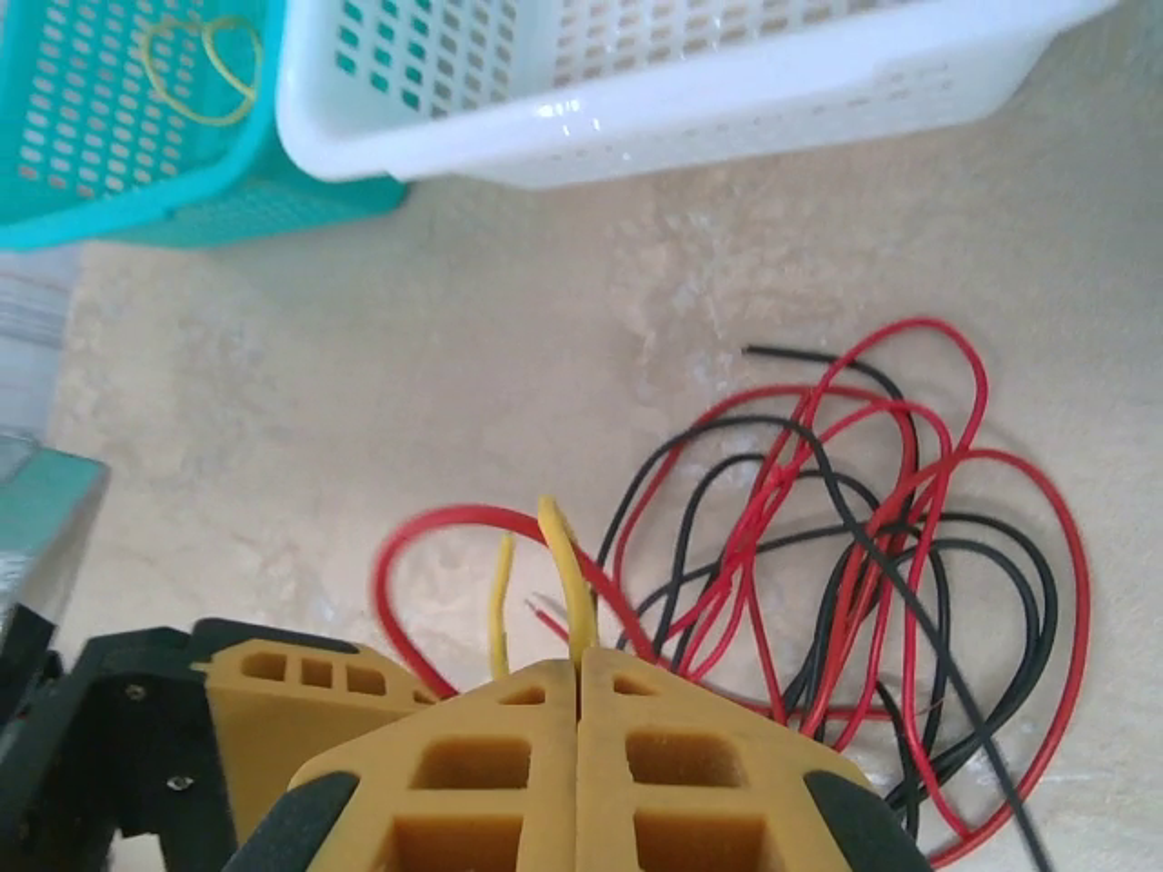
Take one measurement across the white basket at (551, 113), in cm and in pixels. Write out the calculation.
Actual span ≈ 24.1 cm
Edges: (278, 94), (1011, 94)
Apparent span = 1011 - 278 = 733 px
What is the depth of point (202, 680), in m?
0.15
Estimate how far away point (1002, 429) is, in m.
0.22
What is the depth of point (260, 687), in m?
0.16
